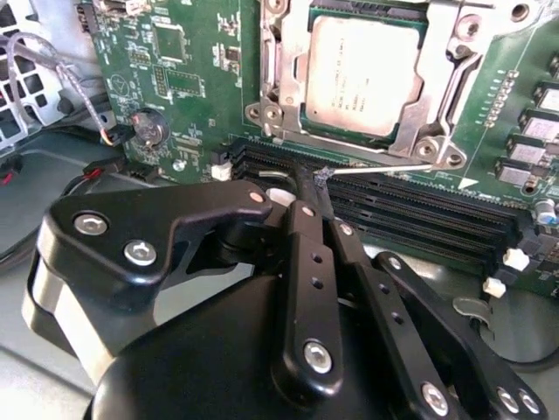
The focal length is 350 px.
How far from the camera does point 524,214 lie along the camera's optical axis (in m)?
0.146

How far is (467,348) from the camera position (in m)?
0.090

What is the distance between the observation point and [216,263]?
111mm

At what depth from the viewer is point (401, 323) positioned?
0.083 metres

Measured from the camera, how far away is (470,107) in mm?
132

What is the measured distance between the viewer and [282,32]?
13.5 centimetres

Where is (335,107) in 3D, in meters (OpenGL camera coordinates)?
(0.024, 0.042, -0.144)

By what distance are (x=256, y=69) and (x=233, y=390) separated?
13.7 centimetres

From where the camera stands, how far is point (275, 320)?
0.074 meters

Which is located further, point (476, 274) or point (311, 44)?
point (476, 274)

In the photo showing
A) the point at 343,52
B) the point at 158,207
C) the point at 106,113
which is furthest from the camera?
the point at 106,113

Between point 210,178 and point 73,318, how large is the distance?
0.493 ft

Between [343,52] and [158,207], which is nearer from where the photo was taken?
[158,207]

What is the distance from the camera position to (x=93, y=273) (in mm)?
67

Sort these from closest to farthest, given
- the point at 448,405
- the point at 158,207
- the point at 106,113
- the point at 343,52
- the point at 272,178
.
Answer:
the point at 448,405 < the point at 158,207 < the point at 343,52 < the point at 272,178 < the point at 106,113

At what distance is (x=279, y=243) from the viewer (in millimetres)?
110

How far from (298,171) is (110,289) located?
0.099 meters

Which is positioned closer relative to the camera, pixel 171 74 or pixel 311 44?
pixel 311 44

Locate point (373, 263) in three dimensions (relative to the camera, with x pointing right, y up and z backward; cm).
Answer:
(3.2, -1.9, -11.7)

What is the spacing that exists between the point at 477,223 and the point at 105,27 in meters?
0.206

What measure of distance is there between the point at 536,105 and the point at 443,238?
0.074 m

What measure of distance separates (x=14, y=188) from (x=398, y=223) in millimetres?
238

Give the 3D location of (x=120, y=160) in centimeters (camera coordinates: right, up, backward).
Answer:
(-10.4, 3.1, -22.7)
